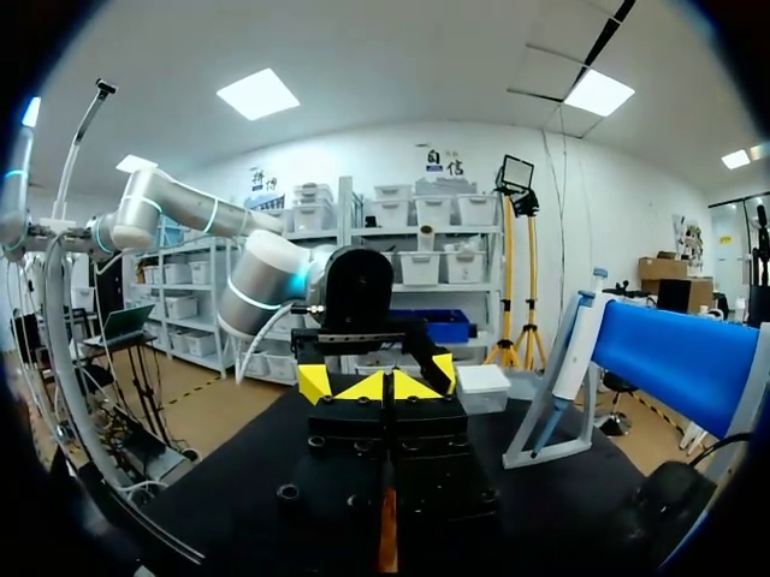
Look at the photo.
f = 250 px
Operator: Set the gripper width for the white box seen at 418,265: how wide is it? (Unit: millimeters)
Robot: Looks like 249 mm.
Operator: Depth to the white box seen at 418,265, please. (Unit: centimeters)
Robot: Maybe 172.6 cm.
